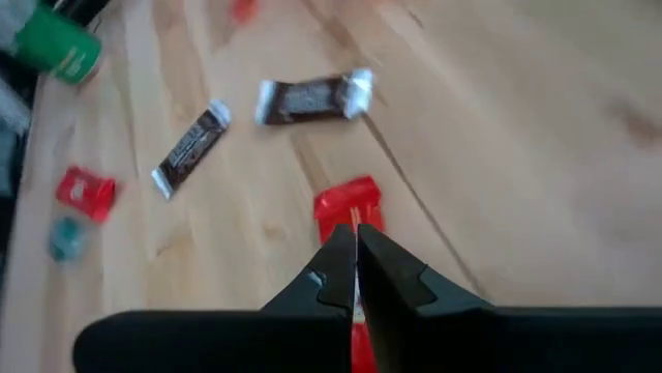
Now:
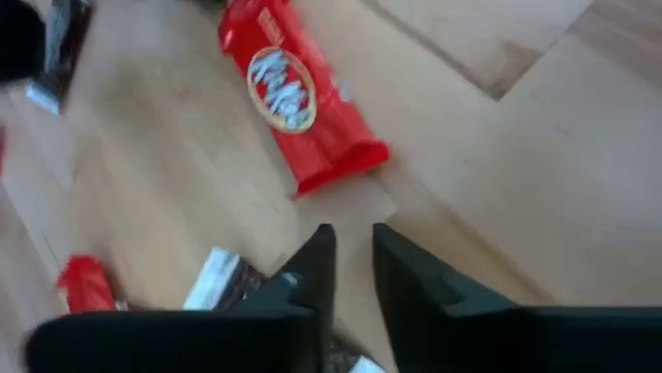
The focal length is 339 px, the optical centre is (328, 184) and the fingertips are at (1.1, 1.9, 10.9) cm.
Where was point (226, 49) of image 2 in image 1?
[315, 216]
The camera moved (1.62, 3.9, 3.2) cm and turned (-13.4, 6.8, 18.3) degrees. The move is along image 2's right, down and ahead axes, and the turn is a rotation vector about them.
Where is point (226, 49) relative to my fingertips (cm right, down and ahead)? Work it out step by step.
Match in image 1: (315, 216)
Lens distortion: small
Without the rotation = (315, 216) rotated by (13.4, -6.8, -18.3) degrees = (273, 147)
Parallax in y = 147 - 49 = 98 px
Pixels from centre = 147 - 184 = -37 px
Depth = (focal length × move down - pixels from centre × move ahead) / parallax = (339 × 3.9 - (-37) × 3.2) / 98 = (1322.1 - (-118.4)) / 98 = 1440.5 / 98 = 14.7 cm
Right of the camera = (x - centre x) × depth / focal length = (226 - 328) × 14.7 / 339 = -4.4 cm
Down from the camera = (y - centre y) × depth / focal length = (49 - 184) × 14.7 / 339 = -5.9 cm
From the fingertips = (right, down, depth) - fingertips = (-4.4, -5.9, 14.7) - (1.1, 1.9, 10.9) = (-5.5, -7.8, 3.8) cm
Would closing now pinch that exact spot? no
